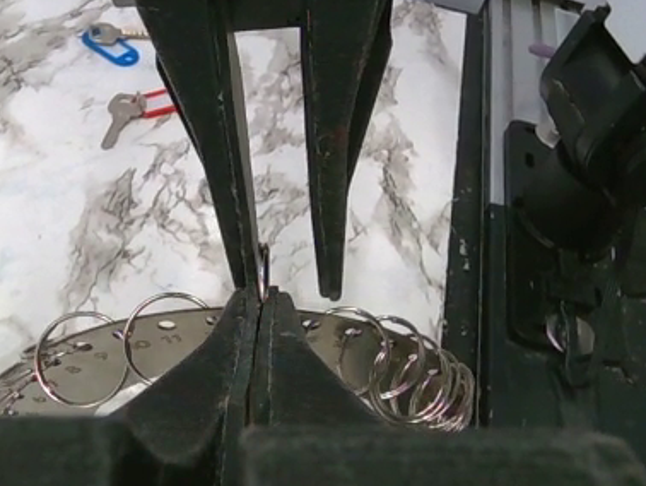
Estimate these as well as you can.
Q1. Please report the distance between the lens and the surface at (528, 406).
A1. 37.6 centimeters or so.

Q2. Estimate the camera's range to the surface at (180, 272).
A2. The surface at (180, 272) sits about 37.9 centimeters away.

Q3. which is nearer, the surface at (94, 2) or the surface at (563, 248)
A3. Should be the surface at (563, 248).

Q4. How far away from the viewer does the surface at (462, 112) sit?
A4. About 52.6 centimeters.

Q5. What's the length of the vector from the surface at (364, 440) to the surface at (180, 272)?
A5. It comes to 35.5 centimeters.

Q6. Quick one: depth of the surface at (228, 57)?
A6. Around 13.6 centimeters.

